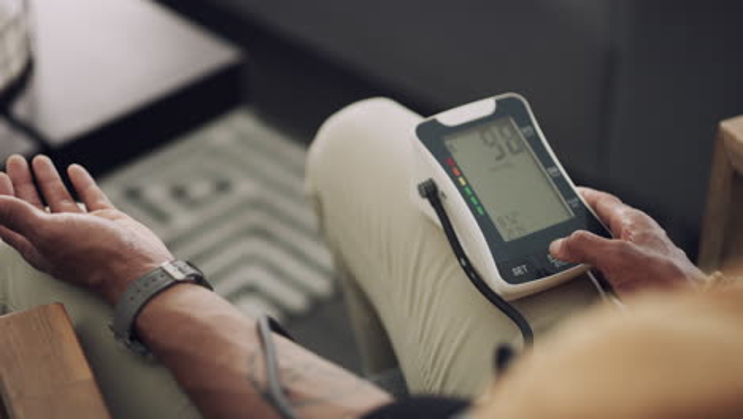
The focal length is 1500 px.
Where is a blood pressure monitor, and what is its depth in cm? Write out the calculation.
Position in the image: (502, 192)
Edge pixels: (454, 108), (556, 284)
Span in pixels = sqrt((556 - 454)^2 + (284 - 108)^2) = 203 px
Actual span ≈ 14.8 cm
Depth = focal length * actual span / span in pixels = 1500 * 14.8 / 203 = 109.4 cm
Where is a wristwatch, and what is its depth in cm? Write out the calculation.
Position in the image: (145, 295)
Edge pixels: (115, 337), (186, 262)
Span in pixels = sqrt((186 - 115)^2 + (337 - 262)^2) = 103 px
Actual span ≈ 7.1 cm
Depth = focal length * actual span / span in pixels = 1500 * 7.1 / 103 = 103.4 cm
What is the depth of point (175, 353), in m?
1.00
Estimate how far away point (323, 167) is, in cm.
122.3
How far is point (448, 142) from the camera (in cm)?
110.4
